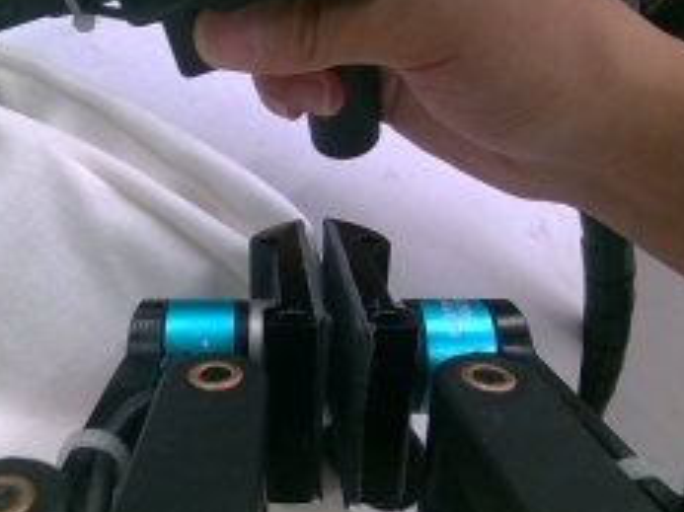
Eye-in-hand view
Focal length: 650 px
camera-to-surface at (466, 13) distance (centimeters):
15
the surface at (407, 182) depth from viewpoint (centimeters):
28
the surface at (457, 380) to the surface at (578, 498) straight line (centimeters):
2
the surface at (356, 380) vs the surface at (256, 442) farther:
surface at (356, 380)
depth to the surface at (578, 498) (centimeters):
6
